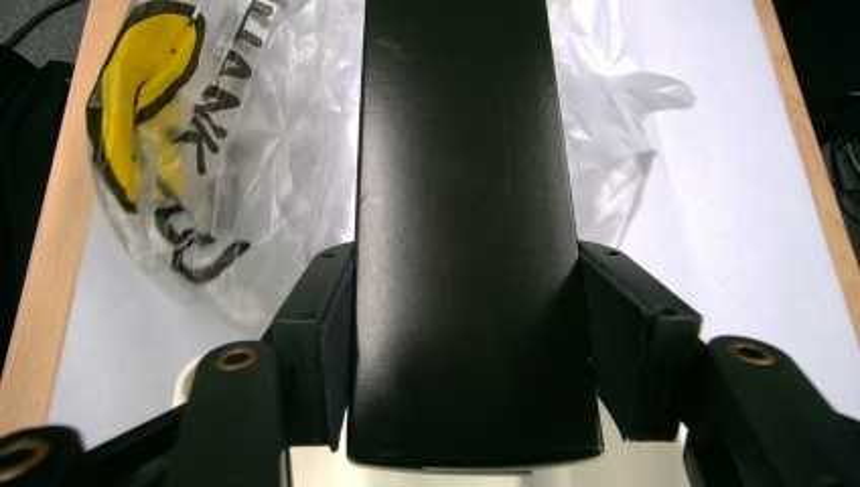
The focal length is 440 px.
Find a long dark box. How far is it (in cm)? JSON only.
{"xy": [473, 386], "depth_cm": 8.4}
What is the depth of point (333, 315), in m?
0.074
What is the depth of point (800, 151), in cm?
37.6
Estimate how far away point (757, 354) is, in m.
0.065
